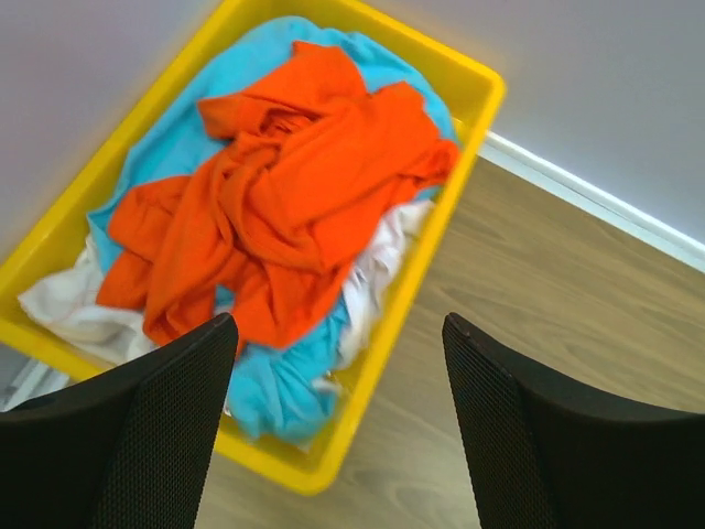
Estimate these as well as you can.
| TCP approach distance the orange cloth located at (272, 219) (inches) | 5 |
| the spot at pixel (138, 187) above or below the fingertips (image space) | above |
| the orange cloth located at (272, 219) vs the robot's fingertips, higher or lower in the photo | higher |
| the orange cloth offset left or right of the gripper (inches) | left 2 |
